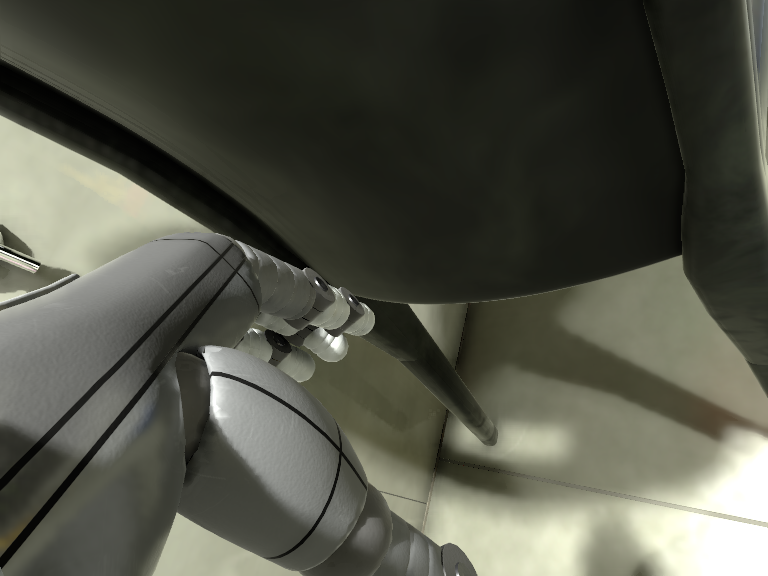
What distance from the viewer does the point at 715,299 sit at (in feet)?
1.029

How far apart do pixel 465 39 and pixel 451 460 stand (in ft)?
2.258

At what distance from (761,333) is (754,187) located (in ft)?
0.495

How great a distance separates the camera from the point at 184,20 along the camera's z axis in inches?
8.08

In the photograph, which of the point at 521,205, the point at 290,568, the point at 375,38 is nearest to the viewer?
the point at 290,568

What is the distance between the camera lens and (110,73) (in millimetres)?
250

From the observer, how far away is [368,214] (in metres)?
0.325

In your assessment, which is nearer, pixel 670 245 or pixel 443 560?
pixel 443 560

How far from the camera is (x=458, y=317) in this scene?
869 mm

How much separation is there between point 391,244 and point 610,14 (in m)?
0.185

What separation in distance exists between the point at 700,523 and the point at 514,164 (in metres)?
0.523

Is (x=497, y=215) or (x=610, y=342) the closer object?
(x=497, y=215)

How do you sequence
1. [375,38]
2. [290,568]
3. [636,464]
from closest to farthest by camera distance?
[290,568] < [375,38] < [636,464]

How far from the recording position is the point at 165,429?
0.209ft

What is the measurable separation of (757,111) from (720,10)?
0.069 metres

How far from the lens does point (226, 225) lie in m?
0.418

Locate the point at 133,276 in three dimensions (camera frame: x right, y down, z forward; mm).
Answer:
(-40, -2, 82)

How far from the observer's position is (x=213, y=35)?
0.211 m

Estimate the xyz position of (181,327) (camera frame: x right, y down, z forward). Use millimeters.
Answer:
(-31, 6, 79)

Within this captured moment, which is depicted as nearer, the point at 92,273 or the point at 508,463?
the point at 92,273

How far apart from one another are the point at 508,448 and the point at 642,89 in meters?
0.605

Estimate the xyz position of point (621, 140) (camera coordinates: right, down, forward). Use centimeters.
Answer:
(11.4, -7.1, 25.0)

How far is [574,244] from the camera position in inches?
12.02
